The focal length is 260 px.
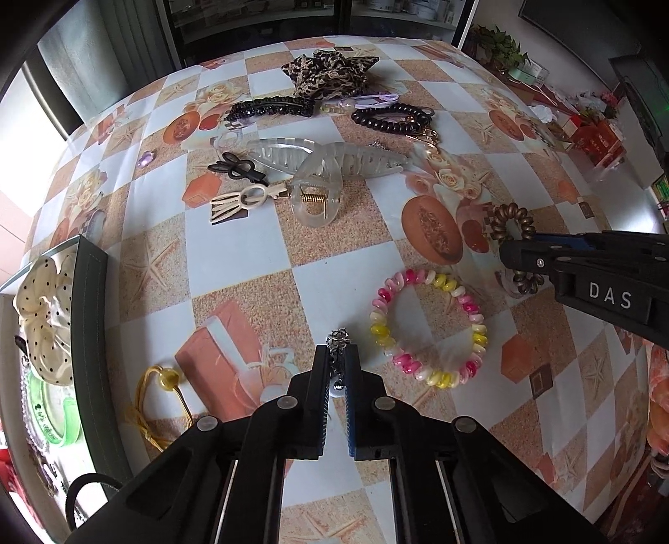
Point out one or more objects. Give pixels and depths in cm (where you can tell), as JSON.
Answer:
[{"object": "green-edged box", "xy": [90, 335]}, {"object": "small silver earring", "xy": [338, 340], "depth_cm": 13.1}, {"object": "pink-yellow spiral bracelet", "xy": [431, 331]}, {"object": "polka-dot scrunchie", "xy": [44, 318]}]

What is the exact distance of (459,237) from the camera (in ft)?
0.519

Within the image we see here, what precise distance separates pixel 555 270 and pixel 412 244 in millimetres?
90

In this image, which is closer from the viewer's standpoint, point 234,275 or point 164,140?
point 234,275

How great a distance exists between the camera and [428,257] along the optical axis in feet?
0.498

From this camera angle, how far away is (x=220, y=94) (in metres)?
0.201

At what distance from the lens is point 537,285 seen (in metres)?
0.139

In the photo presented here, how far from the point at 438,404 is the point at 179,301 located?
0.533 feet

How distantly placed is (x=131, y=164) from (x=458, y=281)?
0.298 metres

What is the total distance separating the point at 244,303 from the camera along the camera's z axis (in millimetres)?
137

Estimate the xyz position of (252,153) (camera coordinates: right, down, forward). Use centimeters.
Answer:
(-5.9, -9.2, 15.7)

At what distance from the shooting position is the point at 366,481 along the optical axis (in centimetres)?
11.1

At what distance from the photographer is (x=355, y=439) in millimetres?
65

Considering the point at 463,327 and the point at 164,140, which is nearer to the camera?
the point at 463,327

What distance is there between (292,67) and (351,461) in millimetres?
315

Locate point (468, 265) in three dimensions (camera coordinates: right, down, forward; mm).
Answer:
(85, -13, 152)

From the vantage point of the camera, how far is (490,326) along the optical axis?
141mm

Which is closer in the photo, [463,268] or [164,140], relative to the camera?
[463,268]
